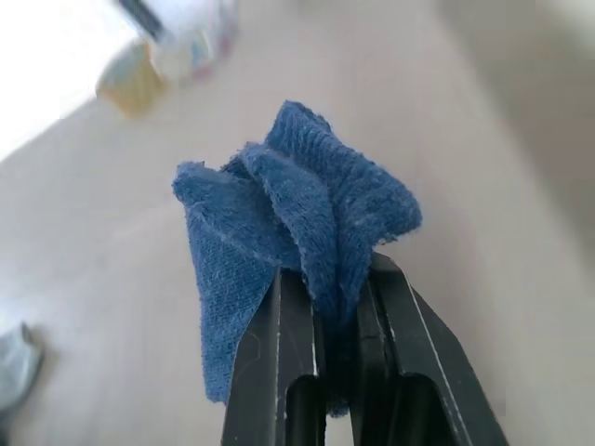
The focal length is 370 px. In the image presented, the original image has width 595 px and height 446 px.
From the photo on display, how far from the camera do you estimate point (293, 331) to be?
61 mm

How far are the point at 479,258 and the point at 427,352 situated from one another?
0.147 metres

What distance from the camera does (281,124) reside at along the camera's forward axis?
0.105 m

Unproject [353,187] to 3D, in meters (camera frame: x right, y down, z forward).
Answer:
(0.013, -0.008, 0.078)

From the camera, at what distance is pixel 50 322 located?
1.243ft

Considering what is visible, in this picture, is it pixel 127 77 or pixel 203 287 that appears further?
pixel 127 77

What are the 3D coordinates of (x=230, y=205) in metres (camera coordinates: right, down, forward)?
(-0.015, -0.004, 0.089)

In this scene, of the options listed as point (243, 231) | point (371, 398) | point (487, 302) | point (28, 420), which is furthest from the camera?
point (28, 420)

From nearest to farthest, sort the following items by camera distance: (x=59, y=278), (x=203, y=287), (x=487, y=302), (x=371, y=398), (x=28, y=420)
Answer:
(x=371, y=398)
(x=203, y=287)
(x=487, y=302)
(x=28, y=420)
(x=59, y=278)

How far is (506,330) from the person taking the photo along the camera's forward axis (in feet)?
0.550

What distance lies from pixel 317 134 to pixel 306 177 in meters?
0.017

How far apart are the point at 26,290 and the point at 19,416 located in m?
0.164

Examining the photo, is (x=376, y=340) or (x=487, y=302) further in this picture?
(x=487, y=302)

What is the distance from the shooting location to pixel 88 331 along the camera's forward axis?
33.8 centimetres

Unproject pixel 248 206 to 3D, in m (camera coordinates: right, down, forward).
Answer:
(-0.011, -0.004, 0.089)

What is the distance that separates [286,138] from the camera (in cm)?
10.1

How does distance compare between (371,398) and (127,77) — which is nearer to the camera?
(371,398)

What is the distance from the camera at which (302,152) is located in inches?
3.75

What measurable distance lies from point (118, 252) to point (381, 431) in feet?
1.195

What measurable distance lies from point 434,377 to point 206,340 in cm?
7.7

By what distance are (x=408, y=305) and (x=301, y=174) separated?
3.7cm

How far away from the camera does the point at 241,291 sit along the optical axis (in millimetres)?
103

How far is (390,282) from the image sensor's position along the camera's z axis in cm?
7.1
